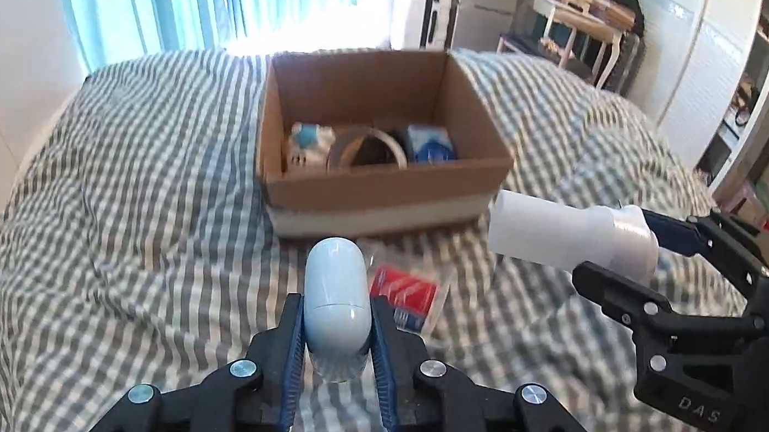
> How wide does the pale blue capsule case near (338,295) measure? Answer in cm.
2.0 centimeters
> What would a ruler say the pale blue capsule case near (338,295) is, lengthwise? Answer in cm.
5.1 centimeters
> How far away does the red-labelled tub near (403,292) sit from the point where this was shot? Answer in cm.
25.5 centimeters
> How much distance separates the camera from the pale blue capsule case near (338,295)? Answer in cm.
10.0 centimeters
